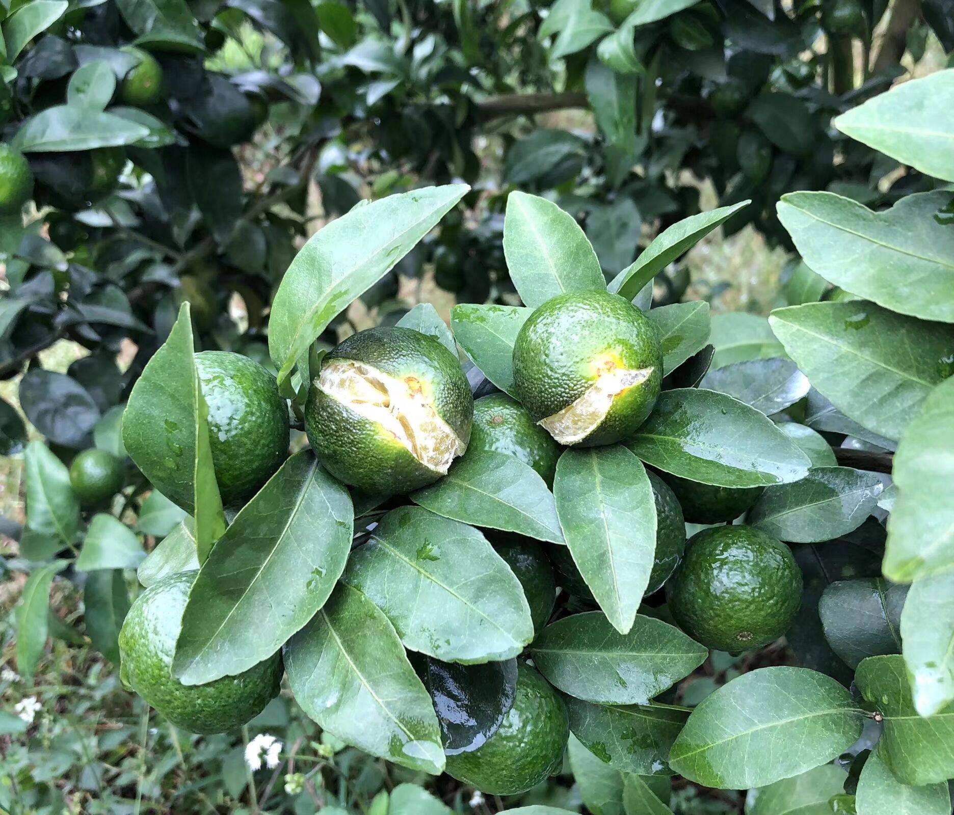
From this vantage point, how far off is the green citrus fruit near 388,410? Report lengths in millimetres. The depth is 318 millimetres.
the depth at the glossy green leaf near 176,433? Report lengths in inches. About 12.3 inches from the camera.
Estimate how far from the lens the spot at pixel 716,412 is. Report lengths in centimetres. Looks like 33.9 centimetres.
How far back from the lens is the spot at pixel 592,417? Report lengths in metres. The camera is 0.328 metres from the spot at pixel 592,417.
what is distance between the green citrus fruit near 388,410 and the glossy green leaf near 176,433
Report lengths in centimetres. 6.3 centimetres
